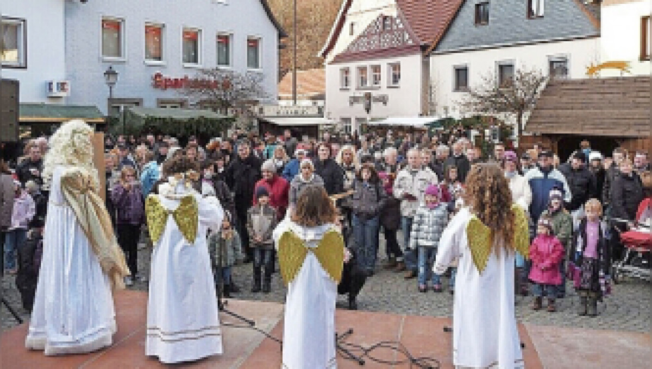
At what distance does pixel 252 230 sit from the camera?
9414 millimetres

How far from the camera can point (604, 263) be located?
8.57 meters

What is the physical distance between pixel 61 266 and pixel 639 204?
8.27m

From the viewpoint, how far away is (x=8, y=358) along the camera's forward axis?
6.30m

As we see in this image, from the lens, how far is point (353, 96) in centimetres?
3862

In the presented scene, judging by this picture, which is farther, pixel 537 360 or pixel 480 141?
pixel 480 141

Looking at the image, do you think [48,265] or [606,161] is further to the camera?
[606,161]

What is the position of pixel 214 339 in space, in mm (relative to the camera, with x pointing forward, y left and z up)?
(6121, 985, -1373)

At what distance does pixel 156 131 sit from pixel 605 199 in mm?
14749

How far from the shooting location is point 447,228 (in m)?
5.93

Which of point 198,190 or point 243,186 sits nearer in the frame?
point 198,190

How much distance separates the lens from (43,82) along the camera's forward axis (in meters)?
23.6

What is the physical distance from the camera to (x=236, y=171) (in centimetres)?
1137

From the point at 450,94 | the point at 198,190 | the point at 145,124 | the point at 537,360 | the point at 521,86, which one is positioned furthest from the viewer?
the point at 450,94

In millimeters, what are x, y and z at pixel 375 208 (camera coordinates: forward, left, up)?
(10055, -713, -350)

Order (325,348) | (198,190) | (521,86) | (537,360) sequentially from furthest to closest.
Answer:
1. (521,86)
2. (198,190)
3. (537,360)
4. (325,348)

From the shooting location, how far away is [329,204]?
18.3 feet

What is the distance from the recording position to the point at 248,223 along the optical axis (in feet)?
31.1

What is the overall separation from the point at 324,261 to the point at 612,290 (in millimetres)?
5787

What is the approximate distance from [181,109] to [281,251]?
19.4m

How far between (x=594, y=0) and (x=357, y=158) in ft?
56.2

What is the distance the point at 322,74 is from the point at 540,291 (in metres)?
46.7

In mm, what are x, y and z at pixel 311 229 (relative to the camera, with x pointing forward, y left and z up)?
(5543, 115, -362)
